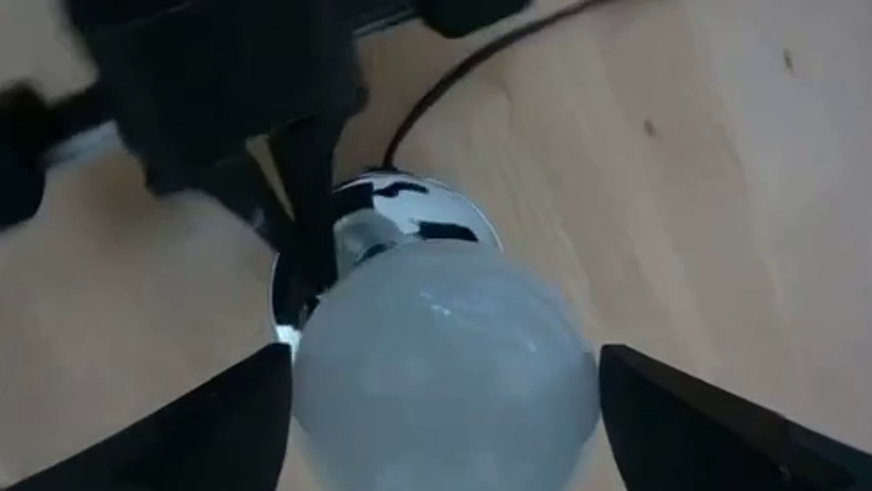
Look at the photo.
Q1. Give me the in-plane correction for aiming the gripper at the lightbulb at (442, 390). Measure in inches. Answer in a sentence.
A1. Correction is 0.0 inches to the left and 0.1 inches down.

